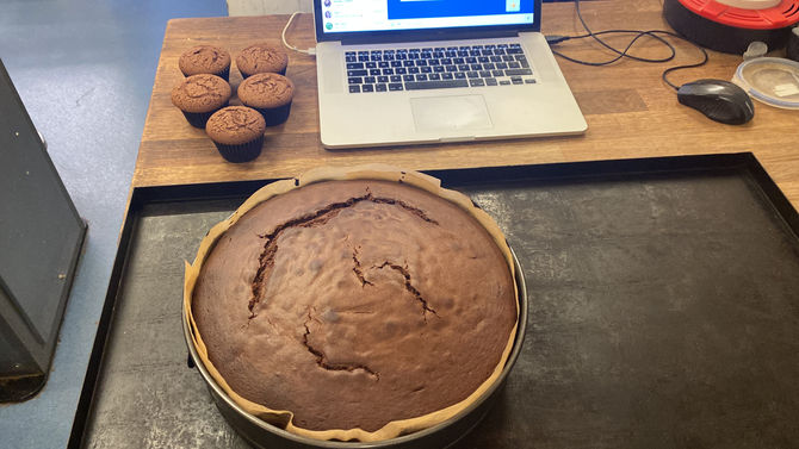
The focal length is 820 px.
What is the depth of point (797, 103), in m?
1.181
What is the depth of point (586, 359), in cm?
87.6
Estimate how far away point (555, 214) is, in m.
1.007
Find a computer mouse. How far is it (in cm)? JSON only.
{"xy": [718, 100], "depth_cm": 114.8}
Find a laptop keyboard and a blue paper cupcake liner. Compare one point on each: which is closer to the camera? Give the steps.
Laptop keyboard: at (438, 68), depth ≈ 120.4 cm
Blue paper cupcake liner: at (241, 150), depth ≈ 106.9 cm
Compare the depths: 106.9 < 120.4
Closer: blue paper cupcake liner
